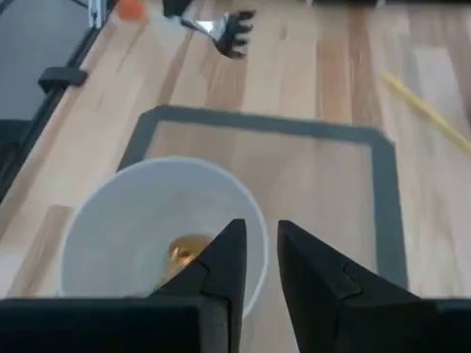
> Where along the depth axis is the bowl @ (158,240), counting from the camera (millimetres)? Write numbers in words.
Three hundred two millimetres.
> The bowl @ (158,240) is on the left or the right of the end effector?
Left.
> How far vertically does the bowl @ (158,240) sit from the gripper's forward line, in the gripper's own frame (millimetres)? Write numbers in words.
Down by one hundred seven millimetres.
